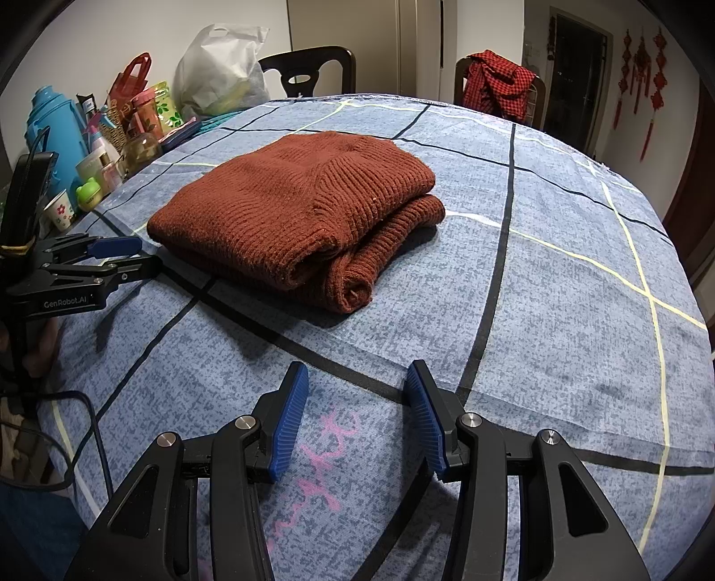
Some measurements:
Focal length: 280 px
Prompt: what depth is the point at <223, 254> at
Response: 0.134 m

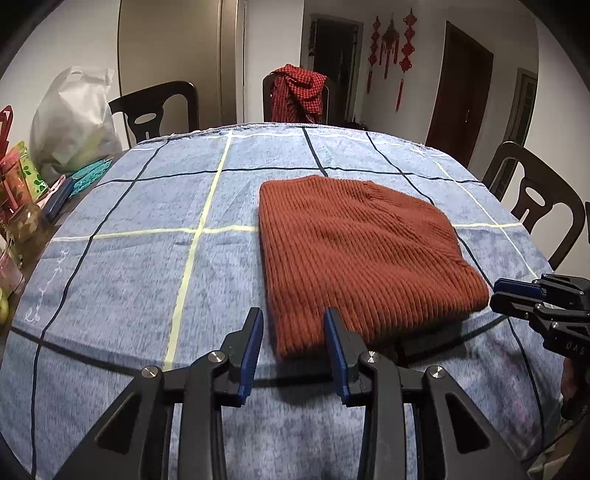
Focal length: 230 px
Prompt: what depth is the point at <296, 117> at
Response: 1.041 m

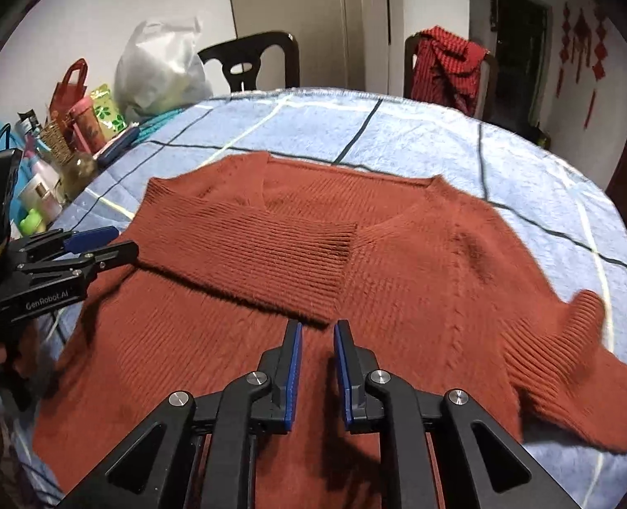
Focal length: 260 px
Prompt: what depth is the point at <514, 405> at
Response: 0.086 m

